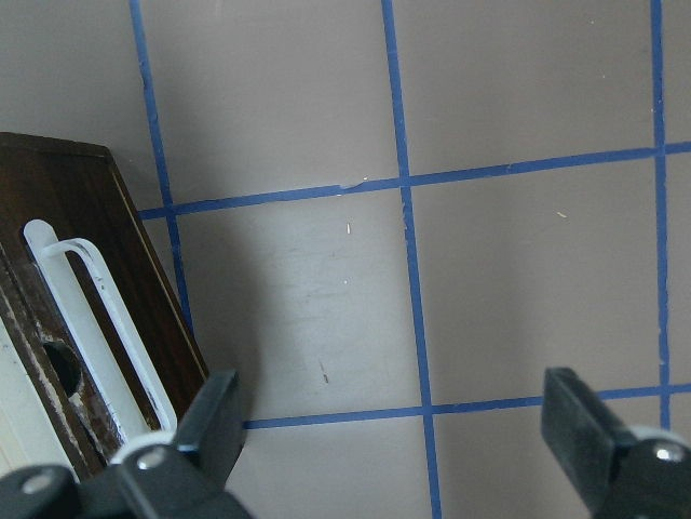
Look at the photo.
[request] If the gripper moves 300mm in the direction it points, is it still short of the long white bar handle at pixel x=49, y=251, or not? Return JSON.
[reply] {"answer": false}
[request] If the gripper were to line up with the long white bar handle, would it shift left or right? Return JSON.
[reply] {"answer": "left"}
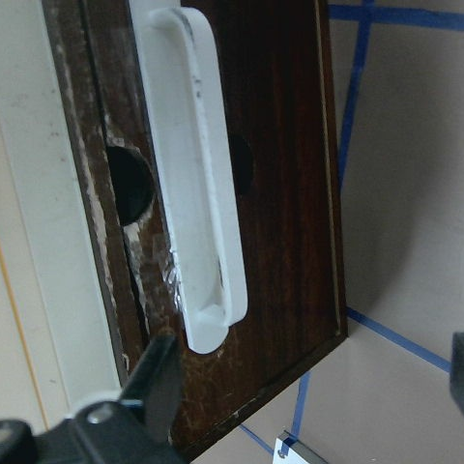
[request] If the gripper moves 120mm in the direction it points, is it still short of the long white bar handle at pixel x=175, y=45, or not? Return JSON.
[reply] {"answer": false}
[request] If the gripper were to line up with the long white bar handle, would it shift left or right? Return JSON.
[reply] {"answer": "left"}
